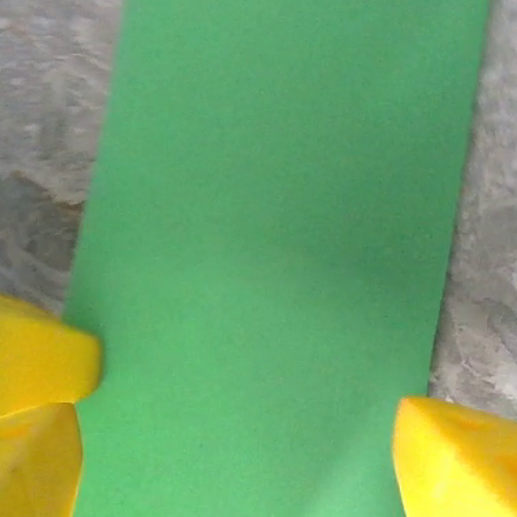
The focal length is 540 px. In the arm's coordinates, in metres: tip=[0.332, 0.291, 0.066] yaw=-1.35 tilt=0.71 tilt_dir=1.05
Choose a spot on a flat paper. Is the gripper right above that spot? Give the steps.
Flat paper: at (286, 196)
Where the gripper would land: (335, 367)
Gap right in the image ≈ -0.012 m
Gap up in the image ≈ 0.043 m
Image right, in the arm's axes = (cos(yaw), sin(yaw)) = (cos(-1.35), sin(-1.35)) = (0.219, -0.976)
Image up, in the arm's axes = (-sin(yaw), cos(yaw)) = (0.976, 0.219)
Move = gap right · image right + gap up · image up = -0.012 · (0.219, -0.976) + 0.043 · (0.976, 0.219) = (0.039, 0.021) m
Goal = tip + move = (0.332, 0.291) + (0.039, 0.021) = (0.371, 0.312) m
Distance to move = √(0.039² + 0.021²) = 0.044 m
Lined up (within 0.02 m)? 0.044 ≥ 0.02, so no
